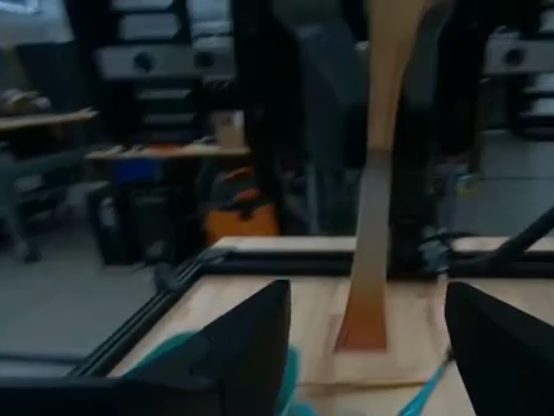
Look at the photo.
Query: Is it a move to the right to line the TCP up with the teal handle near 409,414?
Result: yep
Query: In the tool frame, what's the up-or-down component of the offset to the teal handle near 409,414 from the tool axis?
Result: down by 25.1cm
